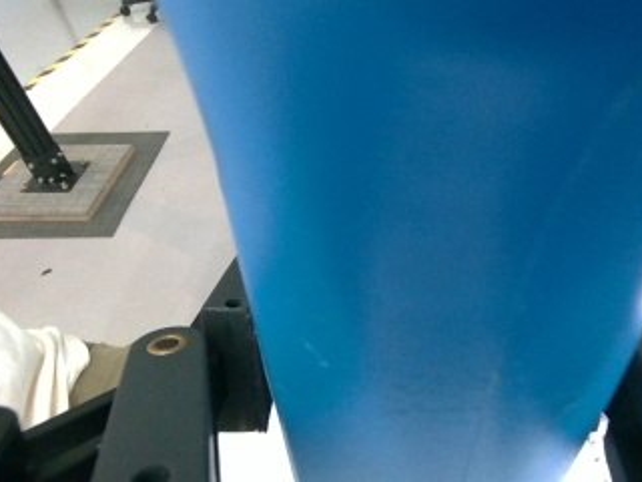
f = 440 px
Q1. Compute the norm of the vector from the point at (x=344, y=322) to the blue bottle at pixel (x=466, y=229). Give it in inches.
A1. 0.8

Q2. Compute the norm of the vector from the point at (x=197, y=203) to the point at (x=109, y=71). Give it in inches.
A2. 55.1

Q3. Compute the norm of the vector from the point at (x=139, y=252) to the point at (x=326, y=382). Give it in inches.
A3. 57.5

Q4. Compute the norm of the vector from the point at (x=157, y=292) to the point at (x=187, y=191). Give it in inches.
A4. 18.3

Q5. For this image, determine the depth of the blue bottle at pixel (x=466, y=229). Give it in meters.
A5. 0.042

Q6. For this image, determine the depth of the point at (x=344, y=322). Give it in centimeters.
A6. 5.3

